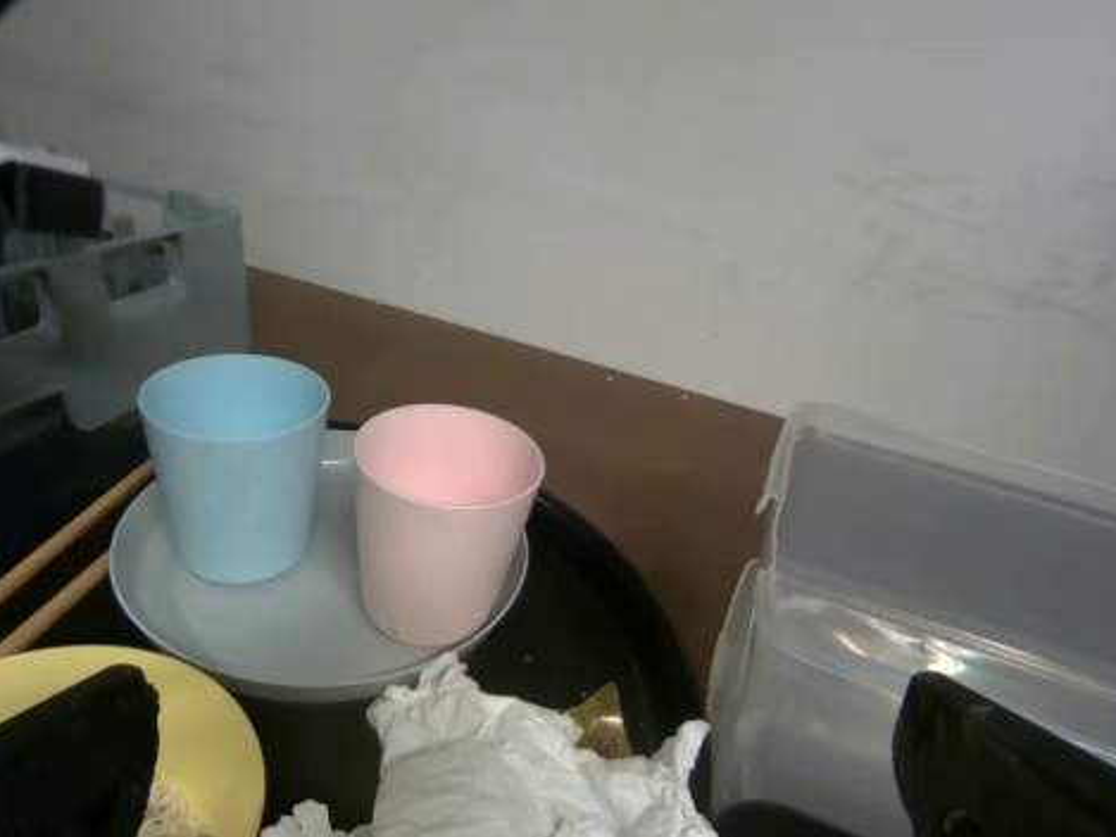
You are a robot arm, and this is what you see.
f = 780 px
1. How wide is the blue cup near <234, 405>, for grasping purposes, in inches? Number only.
2.5
